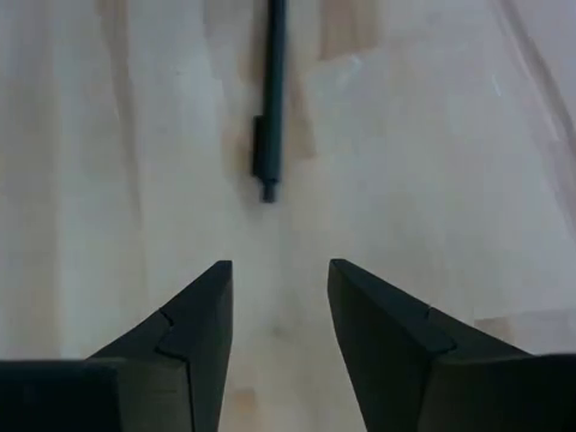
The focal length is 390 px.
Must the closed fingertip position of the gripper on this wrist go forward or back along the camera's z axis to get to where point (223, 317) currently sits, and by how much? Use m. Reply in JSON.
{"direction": "back", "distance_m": 0.026}

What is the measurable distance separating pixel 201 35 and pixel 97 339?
0.162m

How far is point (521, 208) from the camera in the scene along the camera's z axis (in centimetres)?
16.5

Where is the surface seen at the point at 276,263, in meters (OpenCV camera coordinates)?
(-0.005, 0.021, 0.170)

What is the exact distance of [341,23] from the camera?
0.643 ft

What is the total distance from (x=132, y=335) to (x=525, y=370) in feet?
0.177

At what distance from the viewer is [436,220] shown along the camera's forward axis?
0.550ft

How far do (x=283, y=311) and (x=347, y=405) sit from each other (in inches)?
1.70

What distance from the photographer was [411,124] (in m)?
0.179

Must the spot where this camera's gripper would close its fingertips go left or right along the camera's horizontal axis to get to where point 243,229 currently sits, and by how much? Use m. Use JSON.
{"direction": "left", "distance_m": 0.021}

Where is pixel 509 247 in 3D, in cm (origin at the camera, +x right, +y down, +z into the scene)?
(8.7, 1.3, 16.2)

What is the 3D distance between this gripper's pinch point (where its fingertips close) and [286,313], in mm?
60

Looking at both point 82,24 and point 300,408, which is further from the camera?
point 82,24

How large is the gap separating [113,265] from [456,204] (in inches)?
6.13

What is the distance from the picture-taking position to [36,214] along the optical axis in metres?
0.190

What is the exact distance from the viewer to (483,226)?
165 mm

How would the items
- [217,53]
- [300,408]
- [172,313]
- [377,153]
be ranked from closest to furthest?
[172,313] < [300,408] < [377,153] < [217,53]

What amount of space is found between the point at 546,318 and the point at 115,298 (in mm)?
178

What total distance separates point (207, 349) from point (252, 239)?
0.107 meters

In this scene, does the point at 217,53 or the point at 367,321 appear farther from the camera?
the point at 217,53

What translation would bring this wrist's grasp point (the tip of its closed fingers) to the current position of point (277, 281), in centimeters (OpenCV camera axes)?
(-0.5, 1.0, 5.9)

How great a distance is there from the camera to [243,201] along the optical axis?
179 mm

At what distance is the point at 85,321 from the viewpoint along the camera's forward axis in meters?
0.173

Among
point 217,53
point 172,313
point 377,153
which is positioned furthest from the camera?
point 217,53

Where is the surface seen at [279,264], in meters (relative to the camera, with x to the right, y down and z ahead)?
(-0.004, 0.021, 0.170)

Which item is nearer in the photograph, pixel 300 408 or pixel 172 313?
pixel 172 313

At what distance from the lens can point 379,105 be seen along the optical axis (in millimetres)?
183
